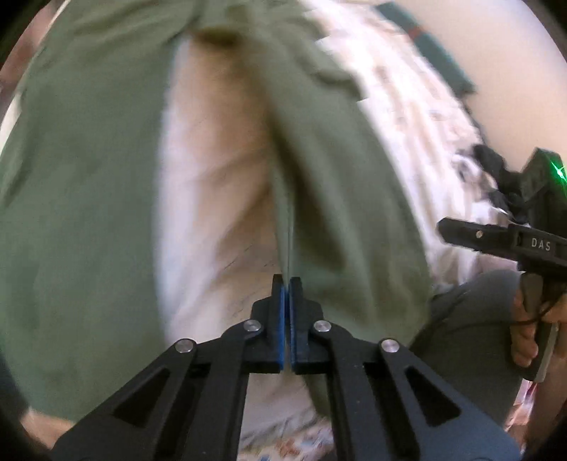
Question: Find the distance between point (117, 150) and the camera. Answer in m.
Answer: It's 0.146 metres away.

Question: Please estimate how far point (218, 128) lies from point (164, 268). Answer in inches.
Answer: Around 5.7 inches, point to point.

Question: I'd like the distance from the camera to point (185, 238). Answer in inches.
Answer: Depth: 6.6 inches.

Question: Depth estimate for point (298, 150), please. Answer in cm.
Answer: Looks like 15.8 centimetres.

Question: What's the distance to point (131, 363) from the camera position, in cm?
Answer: Looks like 11.5 centimetres.

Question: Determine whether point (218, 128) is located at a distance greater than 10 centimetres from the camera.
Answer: yes

